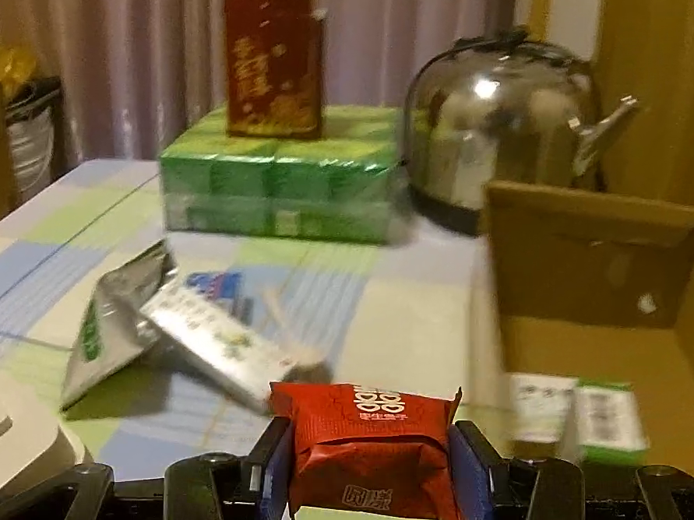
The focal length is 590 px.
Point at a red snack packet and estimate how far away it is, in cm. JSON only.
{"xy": [374, 447], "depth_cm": 12.9}
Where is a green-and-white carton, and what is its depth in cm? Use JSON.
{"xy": [607, 414], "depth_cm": 24.9}
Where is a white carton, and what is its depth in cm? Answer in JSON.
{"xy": [542, 405], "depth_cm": 38.9}
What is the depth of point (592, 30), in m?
0.709
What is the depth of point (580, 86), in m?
0.617
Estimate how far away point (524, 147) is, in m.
0.635
